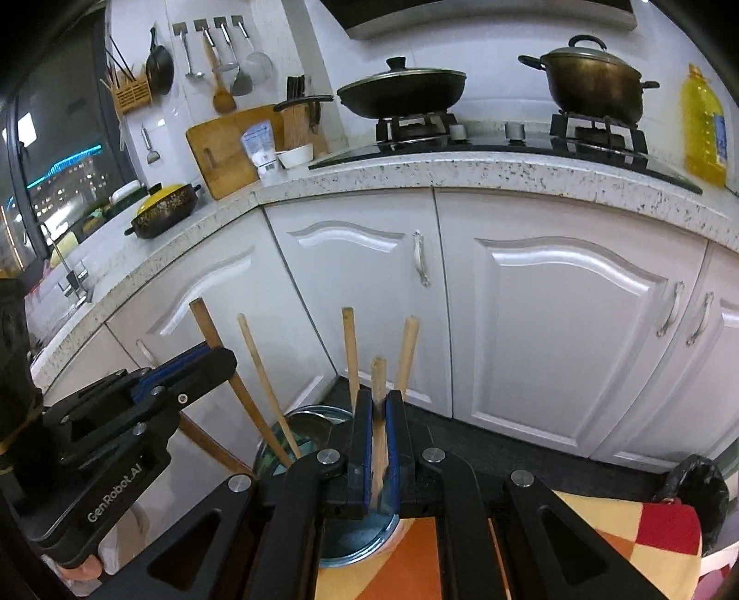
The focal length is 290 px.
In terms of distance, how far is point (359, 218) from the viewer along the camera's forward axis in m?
0.506

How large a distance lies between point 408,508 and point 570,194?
36.8cm

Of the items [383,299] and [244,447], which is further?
[244,447]

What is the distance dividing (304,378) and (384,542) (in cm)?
80.3

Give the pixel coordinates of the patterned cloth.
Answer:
(601, 531)

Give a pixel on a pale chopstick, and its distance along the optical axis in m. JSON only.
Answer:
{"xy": [379, 379], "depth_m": 0.133}

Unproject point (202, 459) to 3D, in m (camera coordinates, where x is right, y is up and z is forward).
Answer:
(-0.472, -0.370, 0.629)

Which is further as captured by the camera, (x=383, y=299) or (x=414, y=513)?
(x=383, y=299)

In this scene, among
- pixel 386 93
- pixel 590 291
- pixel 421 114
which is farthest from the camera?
pixel 421 114

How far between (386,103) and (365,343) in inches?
24.79

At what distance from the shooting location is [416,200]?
42.0 centimetres

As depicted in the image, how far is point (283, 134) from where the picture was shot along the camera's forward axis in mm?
817

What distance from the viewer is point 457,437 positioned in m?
0.781

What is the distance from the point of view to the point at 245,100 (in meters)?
0.712

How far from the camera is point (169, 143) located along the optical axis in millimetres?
709

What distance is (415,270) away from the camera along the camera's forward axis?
20.51 inches

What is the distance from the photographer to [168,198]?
641 millimetres

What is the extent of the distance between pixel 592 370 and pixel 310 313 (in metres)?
0.762

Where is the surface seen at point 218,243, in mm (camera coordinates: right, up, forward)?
(-353, 193, 566)
